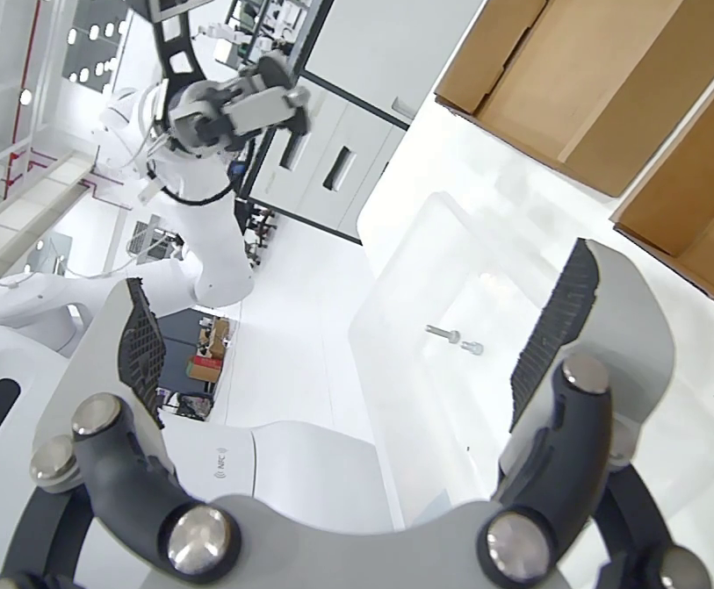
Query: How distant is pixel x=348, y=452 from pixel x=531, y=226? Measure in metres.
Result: 0.36
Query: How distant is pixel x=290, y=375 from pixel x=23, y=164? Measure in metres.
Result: 5.02
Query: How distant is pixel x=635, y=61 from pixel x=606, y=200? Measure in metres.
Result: 0.11
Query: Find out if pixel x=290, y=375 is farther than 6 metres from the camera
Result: no
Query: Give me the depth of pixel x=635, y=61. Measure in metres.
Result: 0.27
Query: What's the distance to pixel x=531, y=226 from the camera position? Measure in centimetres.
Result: 42
